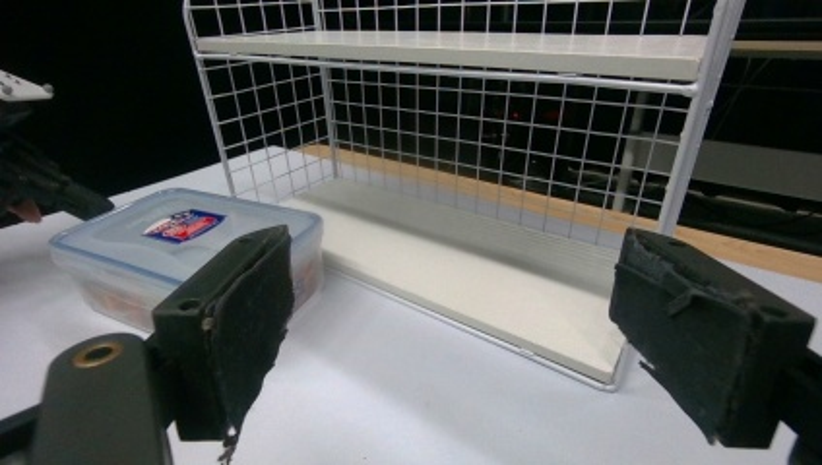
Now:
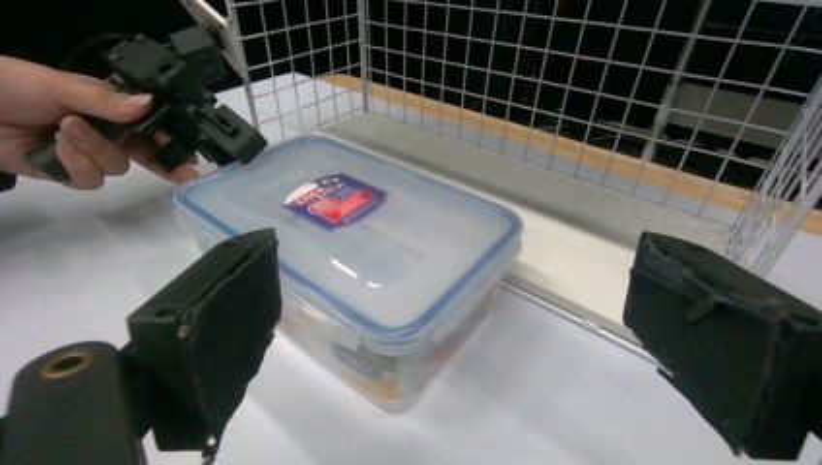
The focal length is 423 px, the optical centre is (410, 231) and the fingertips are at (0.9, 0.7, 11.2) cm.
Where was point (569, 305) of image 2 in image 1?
[505, 335]
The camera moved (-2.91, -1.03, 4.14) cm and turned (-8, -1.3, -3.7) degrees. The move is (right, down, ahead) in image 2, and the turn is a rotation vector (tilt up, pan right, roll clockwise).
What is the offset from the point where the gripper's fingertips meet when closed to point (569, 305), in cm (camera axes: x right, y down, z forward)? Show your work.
In image 1: (505, 335)
Lens distortion: small
Corrected for the turn = (505, 335) rotated by (8, 1.3, 3.7) degrees = (508, 281)
Shift in x = 508 - 569 = -61 px
Pixels from centre = 508 - 410 = 98 px
Depth = (focal length * move right - pixels from centre * move ahead) / shift = (423 * (-2.91) - 98 * 4.14) / (-61) = (-1230.93 - 405.72) / (-61) = -1636.65 / (-61) = 26.8 cm
Right of the camera = (x - centre x) * depth / focal length = (569 - 410) * 26.8 / 423 = 10.1 cm
Down from the camera = (y - centre y) * depth / focal length = (305 - 231) * 26.8 / 423 = 4.7 cm
Offset = (right, down, depth) - fingertips = (10.1, 4.7, 26.8) - (0.9, 0.7, 11.2) = (9.2, 4.0, 15.6) cm
Would the fingertips close on that exact spot? no
